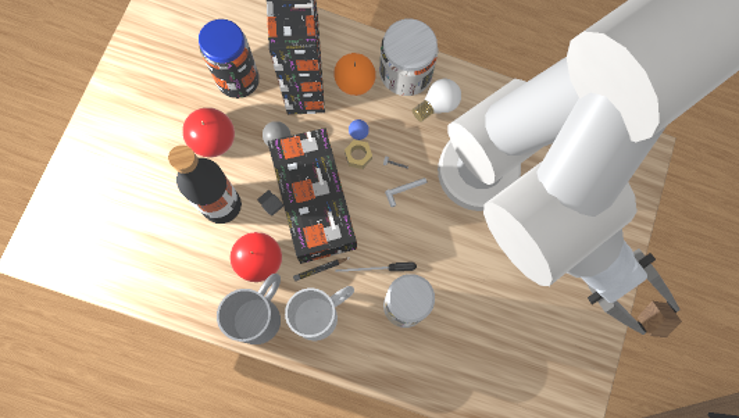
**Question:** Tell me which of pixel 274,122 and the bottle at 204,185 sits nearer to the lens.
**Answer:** The bottle at 204,185

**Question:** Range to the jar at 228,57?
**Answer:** 94.0 cm

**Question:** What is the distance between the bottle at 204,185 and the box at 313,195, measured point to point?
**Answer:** 16.5 cm

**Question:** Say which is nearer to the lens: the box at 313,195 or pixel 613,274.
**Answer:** Pixel 613,274

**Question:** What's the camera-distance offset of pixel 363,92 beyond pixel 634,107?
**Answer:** 56.1 cm

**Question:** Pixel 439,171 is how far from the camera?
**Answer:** 102.1 cm

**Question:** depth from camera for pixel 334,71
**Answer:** 104.7 cm

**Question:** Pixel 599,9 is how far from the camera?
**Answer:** 187.5 cm

